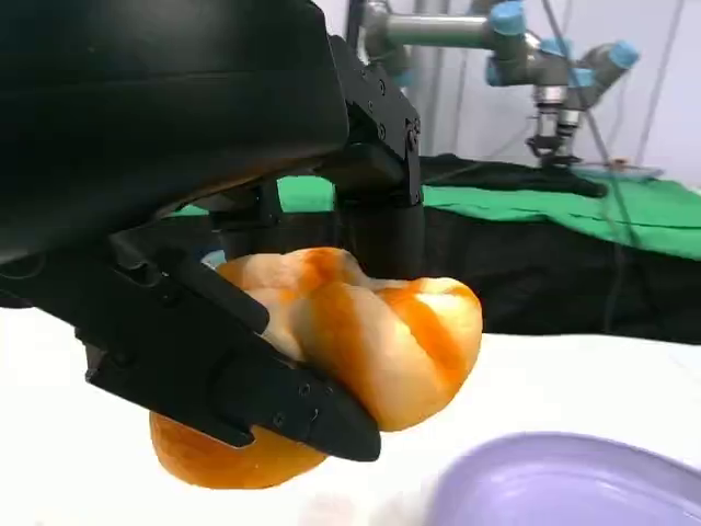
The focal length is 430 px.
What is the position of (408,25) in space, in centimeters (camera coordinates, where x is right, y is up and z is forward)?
(13.1, 61.0, 109.0)

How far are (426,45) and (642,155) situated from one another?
44.67 inches

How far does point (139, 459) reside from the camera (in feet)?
0.893

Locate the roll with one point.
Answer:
[351,350]

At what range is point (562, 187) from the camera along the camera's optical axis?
0.937m

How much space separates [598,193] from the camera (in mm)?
899

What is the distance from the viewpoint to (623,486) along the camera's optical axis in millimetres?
257

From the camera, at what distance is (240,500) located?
246 millimetres

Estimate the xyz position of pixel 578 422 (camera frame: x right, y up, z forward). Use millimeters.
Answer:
(176, -125, 339)

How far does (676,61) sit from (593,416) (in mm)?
1819

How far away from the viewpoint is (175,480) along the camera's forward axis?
25.7cm

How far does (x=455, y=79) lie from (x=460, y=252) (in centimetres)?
150.6

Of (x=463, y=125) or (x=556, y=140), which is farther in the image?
(x=463, y=125)

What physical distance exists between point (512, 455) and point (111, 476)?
0.808 feet

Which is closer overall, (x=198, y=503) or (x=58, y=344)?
(x=198, y=503)

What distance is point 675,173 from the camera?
1685mm

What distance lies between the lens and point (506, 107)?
1897mm

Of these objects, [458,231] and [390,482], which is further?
[458,231]
